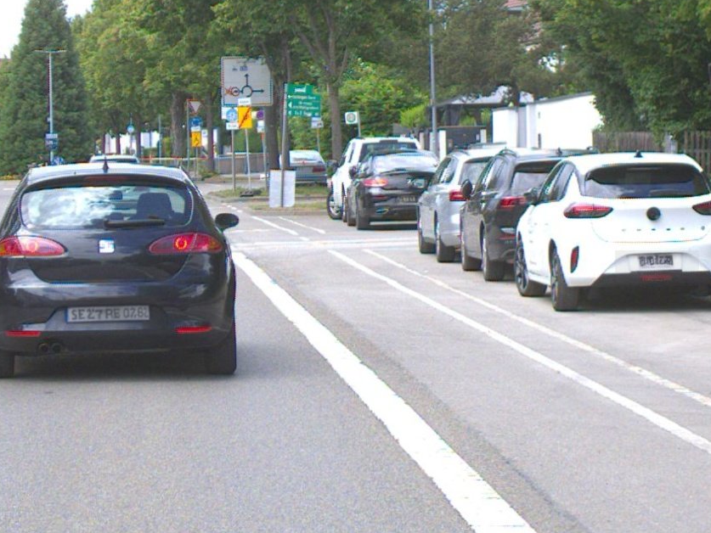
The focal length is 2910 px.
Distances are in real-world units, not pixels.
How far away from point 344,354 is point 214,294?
326 cm

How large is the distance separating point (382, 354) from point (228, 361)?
142 cm

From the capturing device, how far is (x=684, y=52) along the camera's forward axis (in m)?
49.1

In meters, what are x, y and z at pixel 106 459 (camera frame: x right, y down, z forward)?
(-1.25, 0.96, 14.56)

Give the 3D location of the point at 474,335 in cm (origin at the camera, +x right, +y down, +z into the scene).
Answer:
(98, 57, 2422)

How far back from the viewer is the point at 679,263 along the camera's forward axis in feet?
87.0

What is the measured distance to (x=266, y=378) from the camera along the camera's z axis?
64.2ft

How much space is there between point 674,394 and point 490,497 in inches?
220

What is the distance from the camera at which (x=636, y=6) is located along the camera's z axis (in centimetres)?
4862

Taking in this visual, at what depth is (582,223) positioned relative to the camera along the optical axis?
1064 inches

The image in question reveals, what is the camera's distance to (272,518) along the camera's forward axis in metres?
12.3

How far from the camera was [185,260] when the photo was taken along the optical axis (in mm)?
18648

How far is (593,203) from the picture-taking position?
2697 cm

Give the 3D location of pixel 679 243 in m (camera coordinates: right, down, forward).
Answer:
(2.94, -0.21, 26.59)

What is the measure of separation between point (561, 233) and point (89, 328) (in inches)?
422

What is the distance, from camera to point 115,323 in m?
18.5

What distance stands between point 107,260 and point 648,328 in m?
7.57
